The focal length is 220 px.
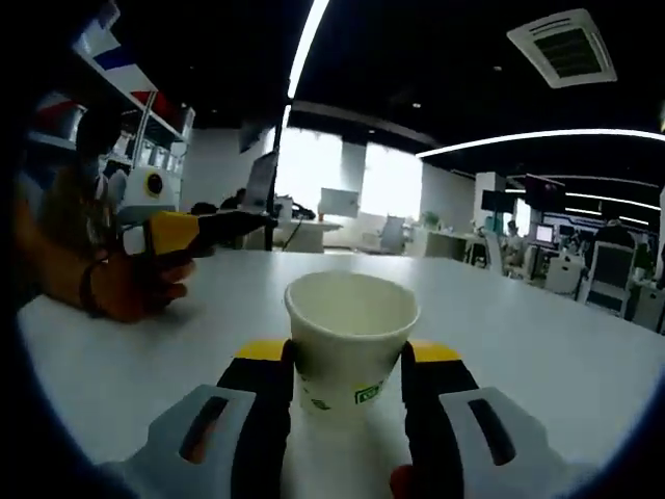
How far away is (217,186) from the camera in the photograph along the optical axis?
3998 millimetres

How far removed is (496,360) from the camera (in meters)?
0.194

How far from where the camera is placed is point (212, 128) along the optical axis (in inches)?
148.31

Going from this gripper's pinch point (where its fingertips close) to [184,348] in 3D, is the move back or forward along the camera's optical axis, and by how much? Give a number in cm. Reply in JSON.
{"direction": "forward", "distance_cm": 3.6}

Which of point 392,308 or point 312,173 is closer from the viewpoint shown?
point 392,308

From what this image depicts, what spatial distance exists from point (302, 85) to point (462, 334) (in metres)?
3.946

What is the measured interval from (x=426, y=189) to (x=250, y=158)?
14.597 ft

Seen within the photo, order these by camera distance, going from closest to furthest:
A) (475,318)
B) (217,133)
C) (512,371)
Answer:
1. (512,371)
2. (475,318)
3. (217,133)

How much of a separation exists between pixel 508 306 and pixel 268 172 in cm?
82.6

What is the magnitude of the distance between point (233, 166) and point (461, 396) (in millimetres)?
4956

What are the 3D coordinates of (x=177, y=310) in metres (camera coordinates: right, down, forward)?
(-0.234, 0.096, 0.230)

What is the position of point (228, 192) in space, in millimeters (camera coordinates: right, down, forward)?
(-2457, -1016, 4086)

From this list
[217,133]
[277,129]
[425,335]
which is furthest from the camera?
[217,133]

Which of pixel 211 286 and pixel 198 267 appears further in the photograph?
pixel 198 267

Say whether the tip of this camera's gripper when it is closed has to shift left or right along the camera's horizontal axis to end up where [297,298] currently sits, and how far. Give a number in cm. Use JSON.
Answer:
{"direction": "left", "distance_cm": 3.6}

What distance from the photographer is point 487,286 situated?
1.677ft

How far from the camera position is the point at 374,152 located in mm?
5022

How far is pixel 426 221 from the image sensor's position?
4174 millimetres

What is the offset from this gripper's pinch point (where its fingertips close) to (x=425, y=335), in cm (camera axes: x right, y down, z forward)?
(9.7, 7.1, 13.7)

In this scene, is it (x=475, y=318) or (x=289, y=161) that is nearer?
(x=475, y=318)

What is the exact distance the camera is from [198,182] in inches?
151.02

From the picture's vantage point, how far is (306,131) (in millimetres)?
4358

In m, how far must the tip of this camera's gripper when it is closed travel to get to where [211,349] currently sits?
0.169

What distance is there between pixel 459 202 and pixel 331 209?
13.148ft

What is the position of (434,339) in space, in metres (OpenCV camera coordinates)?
(0.117, 0.129, 0.252)

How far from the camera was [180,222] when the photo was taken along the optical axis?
11.0 centimetres

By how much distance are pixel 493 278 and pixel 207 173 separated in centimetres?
499.9
